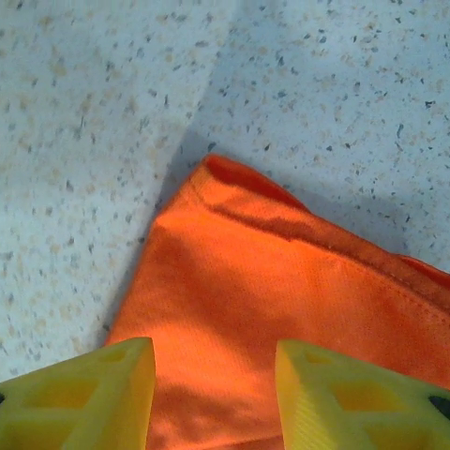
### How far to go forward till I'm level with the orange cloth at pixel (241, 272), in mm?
Roughly 59 mm.

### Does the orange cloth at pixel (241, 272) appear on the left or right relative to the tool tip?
Right.

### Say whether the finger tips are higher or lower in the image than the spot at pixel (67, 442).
Higher.

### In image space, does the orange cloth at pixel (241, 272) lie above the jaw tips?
Yes.

